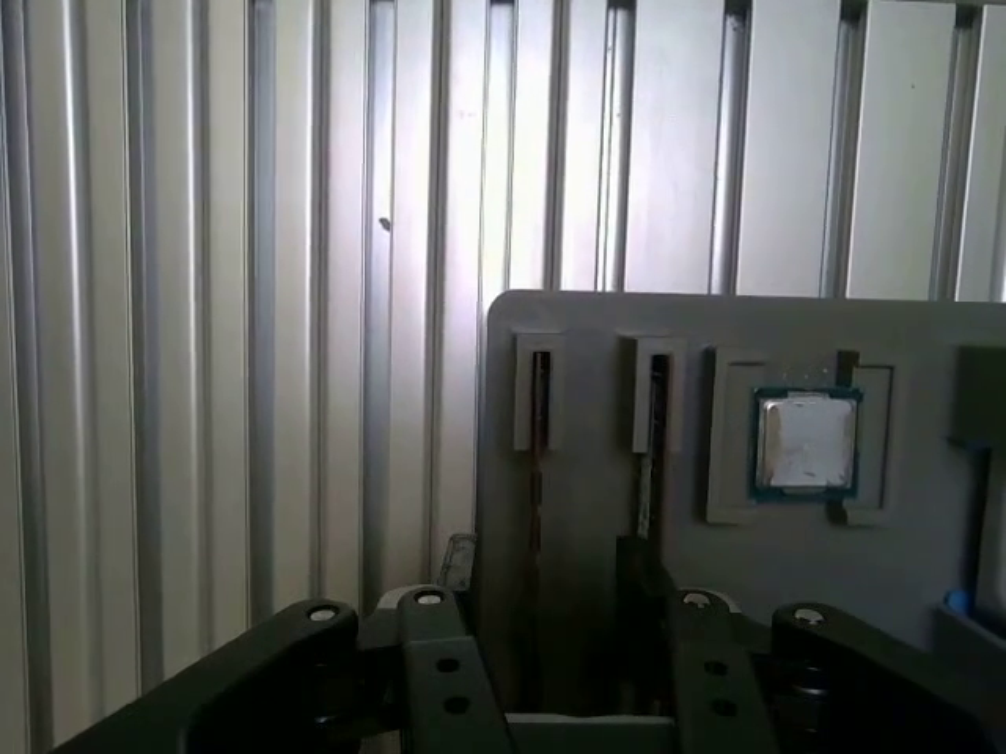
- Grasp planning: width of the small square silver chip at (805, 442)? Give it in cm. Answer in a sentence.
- The small square silver chip at (805, 442) is roughly 3.5 centimeters across.
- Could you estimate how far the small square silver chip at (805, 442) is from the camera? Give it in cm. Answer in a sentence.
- In camera coordinates, the small square silver chip at (805, 442) has a depth of 19.9 centimeters.
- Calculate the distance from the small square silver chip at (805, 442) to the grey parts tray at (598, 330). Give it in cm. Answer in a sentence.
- Taking depth into account, the small square silver chip at (805, 442) and the grey parts tray at (598, 330) are 7.6 centimeters apart.
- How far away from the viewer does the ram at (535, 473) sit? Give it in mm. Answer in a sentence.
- The camera sees the ram at (535, 473) at a depth of 208 millimeters.
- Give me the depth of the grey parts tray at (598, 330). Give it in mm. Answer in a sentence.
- The grey parts tray at (598, 330) sits 206 millimeters from the camera.
